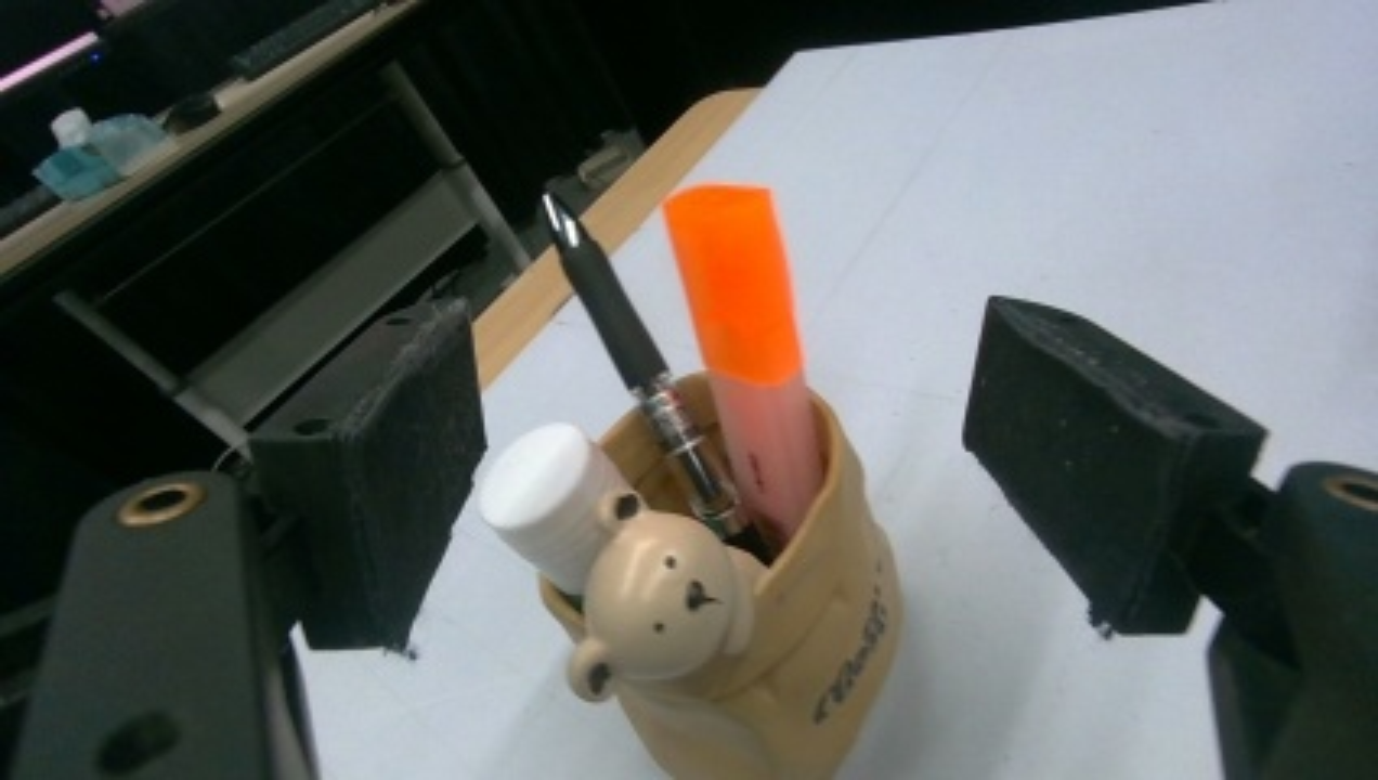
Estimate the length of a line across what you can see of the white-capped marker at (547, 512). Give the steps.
Actual span: about 2.4 cm
Edge pixels: (512, 548), (604, 456)
Apparent span = sqrt((604 - 512)^2 + (548 - 456)^2) = 130 px
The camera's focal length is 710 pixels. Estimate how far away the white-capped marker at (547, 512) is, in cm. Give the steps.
Depth = focal length * actual span / apparent span = 710 * 2.4 / 130 = 13.1 cm
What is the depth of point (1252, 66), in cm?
30.7
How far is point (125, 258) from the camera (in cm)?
124.4
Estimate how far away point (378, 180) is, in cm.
156.4
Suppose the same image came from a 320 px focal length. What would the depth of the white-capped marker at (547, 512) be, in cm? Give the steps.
Depth = focal length * actual span / apparent span = 320 * 2.4 / 130 = 5.9 cm
